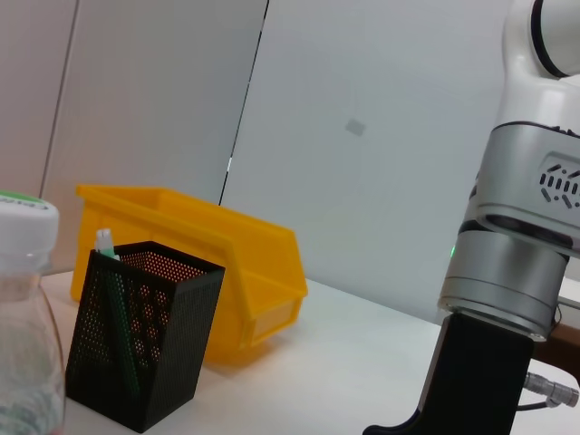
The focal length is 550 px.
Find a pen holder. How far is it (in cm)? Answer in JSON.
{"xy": [140, 348], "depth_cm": 37.2}
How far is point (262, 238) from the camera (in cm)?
60.7
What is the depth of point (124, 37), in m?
0.636
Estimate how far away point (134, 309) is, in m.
0.371
